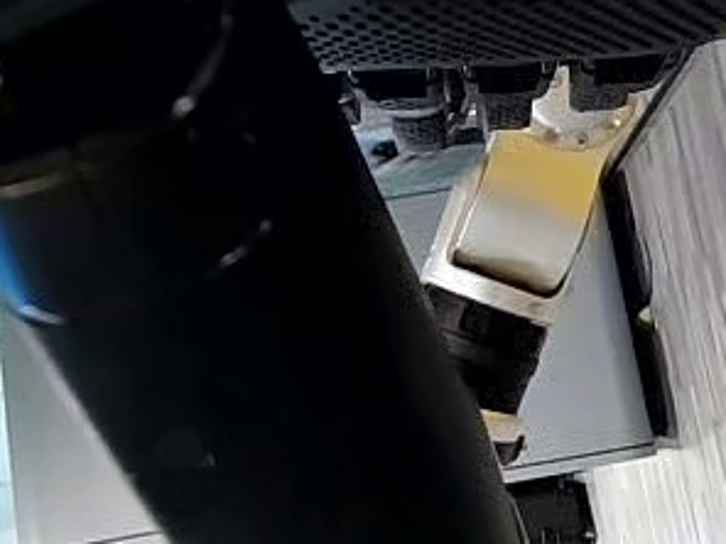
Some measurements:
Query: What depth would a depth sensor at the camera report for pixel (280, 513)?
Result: 2.7 inches
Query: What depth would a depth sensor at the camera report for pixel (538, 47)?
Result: 3.2 inches
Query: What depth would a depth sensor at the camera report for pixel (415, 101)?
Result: 5.1 inches
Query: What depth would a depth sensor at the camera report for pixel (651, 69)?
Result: 4.8 inches
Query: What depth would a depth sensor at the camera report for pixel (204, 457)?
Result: 2.6 inches
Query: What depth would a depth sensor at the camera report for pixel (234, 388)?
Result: 2.5 inches
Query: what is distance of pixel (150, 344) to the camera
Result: 2.5 inches
